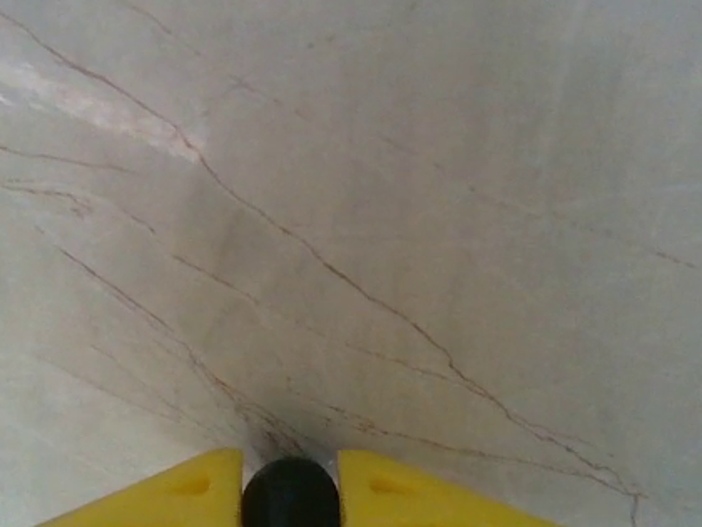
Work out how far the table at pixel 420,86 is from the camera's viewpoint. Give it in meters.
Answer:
0.066 m
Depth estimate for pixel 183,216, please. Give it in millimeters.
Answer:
76 mm
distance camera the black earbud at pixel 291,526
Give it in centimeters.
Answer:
8.4 cm
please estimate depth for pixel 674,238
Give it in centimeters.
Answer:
7.3 cm
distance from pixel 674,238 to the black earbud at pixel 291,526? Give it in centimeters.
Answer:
5.6 cm
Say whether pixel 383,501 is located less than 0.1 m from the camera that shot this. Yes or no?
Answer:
Yes
